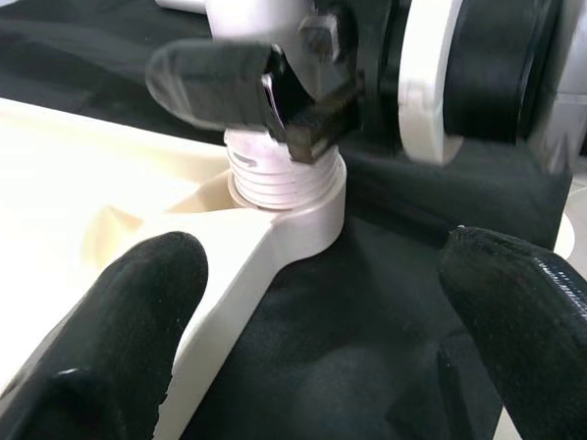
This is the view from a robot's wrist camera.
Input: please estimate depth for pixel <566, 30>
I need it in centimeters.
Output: Estimated at 8.9cm.
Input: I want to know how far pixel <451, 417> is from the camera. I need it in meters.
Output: 0.176m.
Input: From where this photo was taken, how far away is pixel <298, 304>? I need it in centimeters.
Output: Estimated at 22.6cm.
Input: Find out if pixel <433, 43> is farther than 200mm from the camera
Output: no
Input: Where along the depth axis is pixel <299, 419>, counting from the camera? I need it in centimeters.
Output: Close to 18.4cm.
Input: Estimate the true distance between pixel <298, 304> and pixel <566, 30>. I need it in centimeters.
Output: Close to 17.4cm.
